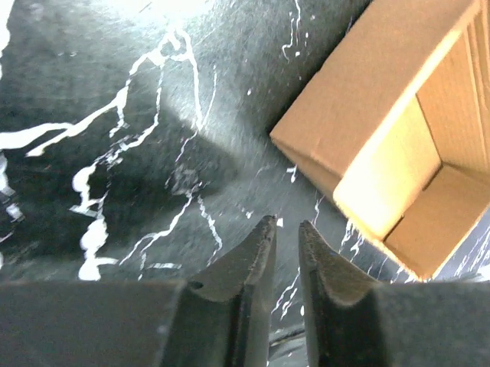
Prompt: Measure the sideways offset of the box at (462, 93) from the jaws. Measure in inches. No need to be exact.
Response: From here, 4 in to the right.

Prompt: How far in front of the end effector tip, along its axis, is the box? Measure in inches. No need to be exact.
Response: Around 3 in forward.

